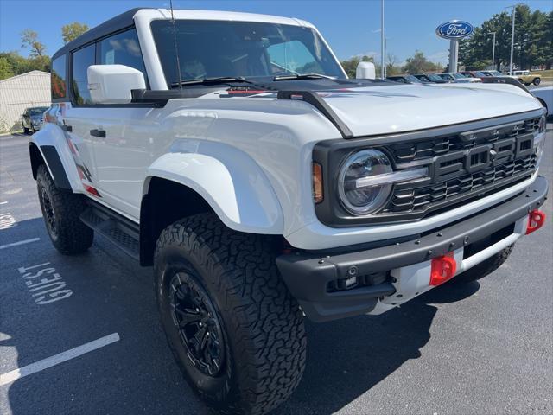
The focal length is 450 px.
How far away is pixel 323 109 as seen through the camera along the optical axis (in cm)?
174

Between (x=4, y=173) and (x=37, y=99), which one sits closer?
(x=4, y=173)

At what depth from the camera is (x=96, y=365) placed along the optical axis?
9.00 feet

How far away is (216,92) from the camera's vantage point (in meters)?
2.53

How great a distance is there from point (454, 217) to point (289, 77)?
5.49 ft

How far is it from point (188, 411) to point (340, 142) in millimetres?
1613

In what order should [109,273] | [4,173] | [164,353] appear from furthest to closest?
[4,173]
[109,273]
[164,353]

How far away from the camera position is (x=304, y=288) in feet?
5.62

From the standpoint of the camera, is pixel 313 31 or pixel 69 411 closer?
pixel 69 411

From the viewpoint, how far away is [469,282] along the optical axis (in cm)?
354

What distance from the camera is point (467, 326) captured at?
299 cm

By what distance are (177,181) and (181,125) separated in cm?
36

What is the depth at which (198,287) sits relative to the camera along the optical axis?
6.95 feet

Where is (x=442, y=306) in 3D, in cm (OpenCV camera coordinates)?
(122, 72, 329)

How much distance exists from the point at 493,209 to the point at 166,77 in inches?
79.1

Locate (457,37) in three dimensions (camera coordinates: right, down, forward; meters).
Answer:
(7.40, -6.94, 18.33)

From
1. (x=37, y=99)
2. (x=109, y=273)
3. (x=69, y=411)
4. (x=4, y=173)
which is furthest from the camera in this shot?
(x=37, y=99)

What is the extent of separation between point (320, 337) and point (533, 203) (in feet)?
4.93

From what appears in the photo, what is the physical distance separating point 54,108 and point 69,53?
0.71m

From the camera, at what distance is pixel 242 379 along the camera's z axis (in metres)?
1.95

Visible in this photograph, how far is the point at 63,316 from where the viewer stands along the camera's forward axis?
3414 millimetres

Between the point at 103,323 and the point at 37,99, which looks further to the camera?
the point at 37,99

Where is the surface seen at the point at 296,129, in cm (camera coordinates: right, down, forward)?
(8, -30, 172)
